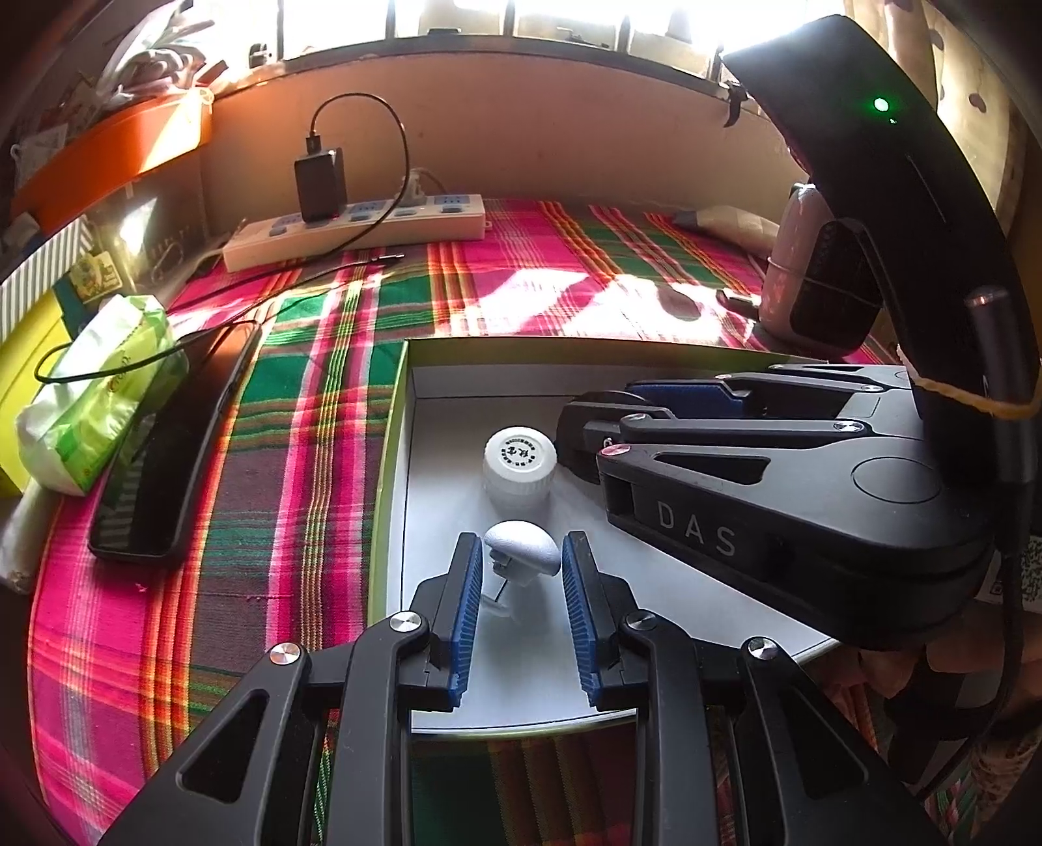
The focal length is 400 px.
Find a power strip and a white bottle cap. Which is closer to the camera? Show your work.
Power strip: at (447, 215), depth ≈ 29.8 cm
White bottle cap: at (519, 453), depth ≈ 14.6 cm
Compare the depths: 14.6 < 29.8
Answer: white bottle cap
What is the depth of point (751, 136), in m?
0.37
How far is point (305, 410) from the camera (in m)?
0.18
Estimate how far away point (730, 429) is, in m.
0.08
